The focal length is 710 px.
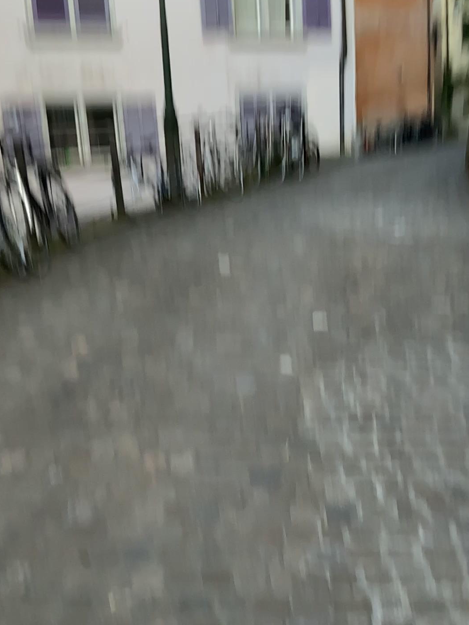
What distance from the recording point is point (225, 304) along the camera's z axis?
445 centimetres

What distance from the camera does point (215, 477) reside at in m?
2.49

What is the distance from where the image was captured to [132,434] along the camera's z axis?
2815 millimetres

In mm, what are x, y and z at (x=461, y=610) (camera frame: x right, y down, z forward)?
(572, 752, 1805)

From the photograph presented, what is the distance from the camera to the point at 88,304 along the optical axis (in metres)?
4.51

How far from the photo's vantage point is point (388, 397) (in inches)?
121

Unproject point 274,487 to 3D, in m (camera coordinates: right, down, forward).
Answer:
(0.14, 0.59, 2.41)

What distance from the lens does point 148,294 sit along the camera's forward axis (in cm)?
469

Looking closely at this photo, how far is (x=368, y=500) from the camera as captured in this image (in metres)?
2.30

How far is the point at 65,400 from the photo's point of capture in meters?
3.13

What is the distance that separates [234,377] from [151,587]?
149cm

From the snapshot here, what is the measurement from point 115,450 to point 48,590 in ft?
2.61

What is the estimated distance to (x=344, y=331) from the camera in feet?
12.8

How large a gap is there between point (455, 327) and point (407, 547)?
81.7 inches

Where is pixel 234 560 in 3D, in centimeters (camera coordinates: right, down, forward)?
(0, 71, 204)
